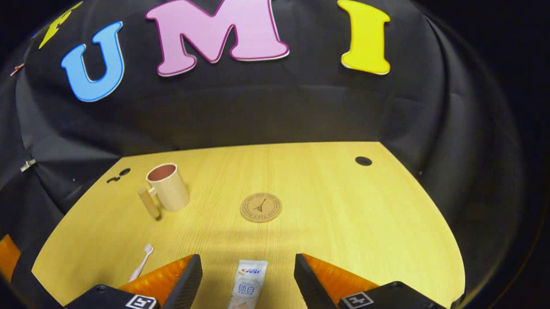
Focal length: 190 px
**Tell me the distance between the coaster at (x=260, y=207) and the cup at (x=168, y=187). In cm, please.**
Best guess: 21 centimeters.

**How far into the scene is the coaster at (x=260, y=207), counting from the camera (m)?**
The camera is 0.38 meters from the coaster at (x=260, y=207).

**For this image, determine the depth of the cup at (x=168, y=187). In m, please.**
That's 0.34 meters.

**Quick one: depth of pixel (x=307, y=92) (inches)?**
It's about 20 inches away.

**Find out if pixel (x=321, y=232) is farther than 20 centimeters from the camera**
Yes.

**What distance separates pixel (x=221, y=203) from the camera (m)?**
I'd say 0.39 meters.

